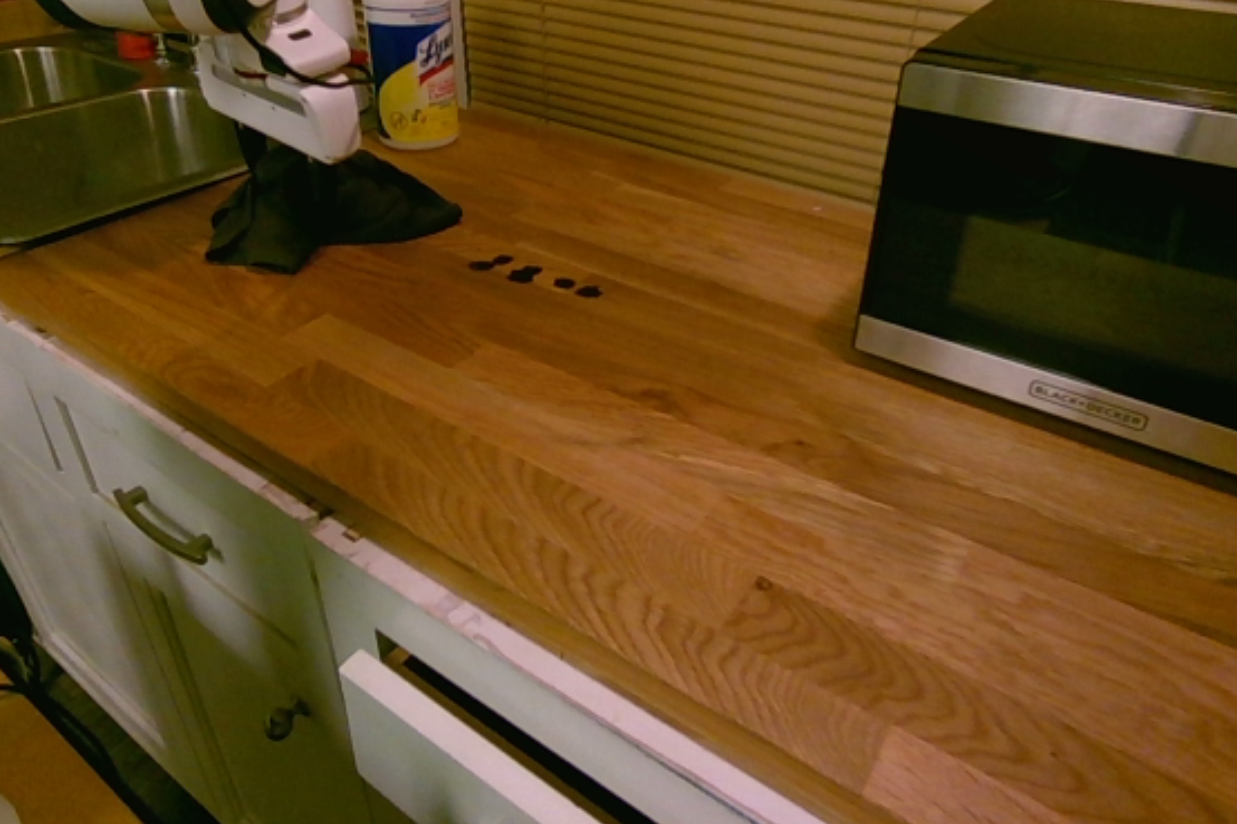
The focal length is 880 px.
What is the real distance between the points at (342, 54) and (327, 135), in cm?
7.1
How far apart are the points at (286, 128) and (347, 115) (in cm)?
6.8
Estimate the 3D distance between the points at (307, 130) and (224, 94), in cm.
12.5
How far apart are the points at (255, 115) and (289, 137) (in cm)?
4.9
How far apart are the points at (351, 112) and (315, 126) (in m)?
0.035
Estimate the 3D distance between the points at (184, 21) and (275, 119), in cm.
15.9
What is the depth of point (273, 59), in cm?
74.5
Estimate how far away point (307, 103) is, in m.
0.759
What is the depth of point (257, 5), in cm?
67.4
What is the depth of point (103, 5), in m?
0.657
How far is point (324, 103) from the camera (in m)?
0.763
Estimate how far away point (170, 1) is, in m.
0.645
